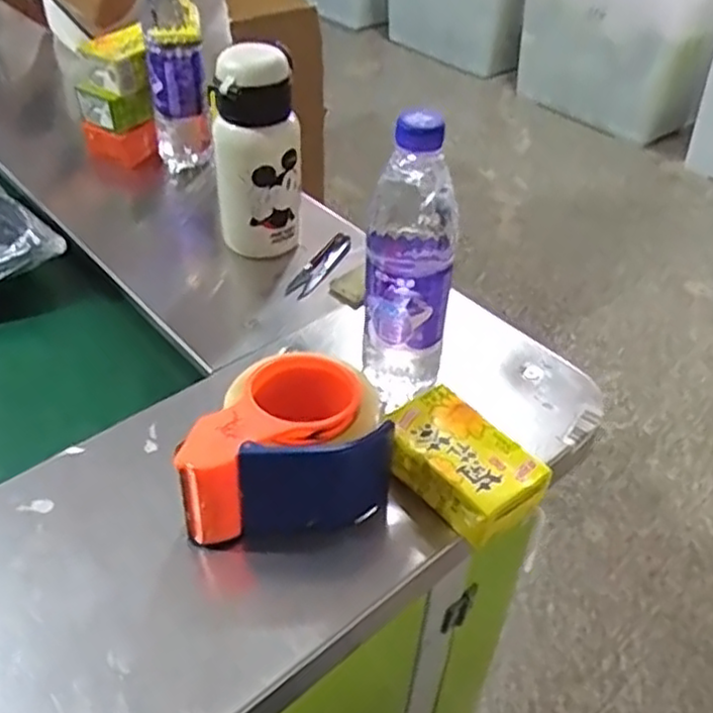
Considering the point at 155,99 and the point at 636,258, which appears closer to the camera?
the point at 155,99

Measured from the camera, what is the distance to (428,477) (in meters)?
0.498

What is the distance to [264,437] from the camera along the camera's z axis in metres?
0.468

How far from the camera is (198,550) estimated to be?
0.480 meters

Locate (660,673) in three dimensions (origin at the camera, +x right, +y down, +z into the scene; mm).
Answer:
(480, 499, 1145)

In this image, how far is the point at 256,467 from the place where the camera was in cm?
46.0

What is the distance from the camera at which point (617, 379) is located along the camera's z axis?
5.466ft

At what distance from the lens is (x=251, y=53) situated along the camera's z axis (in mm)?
642

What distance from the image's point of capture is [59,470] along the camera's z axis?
52.7 centimetres

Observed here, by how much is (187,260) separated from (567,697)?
861 mm

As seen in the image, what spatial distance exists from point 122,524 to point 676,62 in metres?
2.532

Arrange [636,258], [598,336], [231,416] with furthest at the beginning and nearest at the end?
[636,258] → [598,336] → [231,416]

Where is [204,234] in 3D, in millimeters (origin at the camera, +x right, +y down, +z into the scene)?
(-197, -157, 940)

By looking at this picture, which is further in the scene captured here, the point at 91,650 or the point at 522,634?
the point at 522,634

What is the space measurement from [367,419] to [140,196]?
56.8cm

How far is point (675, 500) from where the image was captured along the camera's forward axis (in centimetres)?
140.5

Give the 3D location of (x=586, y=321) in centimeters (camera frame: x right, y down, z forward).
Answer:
(57.6, -8.7, 182.2)

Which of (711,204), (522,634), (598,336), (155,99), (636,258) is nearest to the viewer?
(155,99)

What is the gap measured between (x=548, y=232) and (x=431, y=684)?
1.634 meters

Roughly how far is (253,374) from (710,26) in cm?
238.0

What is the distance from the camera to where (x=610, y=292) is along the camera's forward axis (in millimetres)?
1883

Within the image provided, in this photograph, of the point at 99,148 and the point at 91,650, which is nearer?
the point at 91,650

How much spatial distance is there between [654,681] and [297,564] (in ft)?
2.939
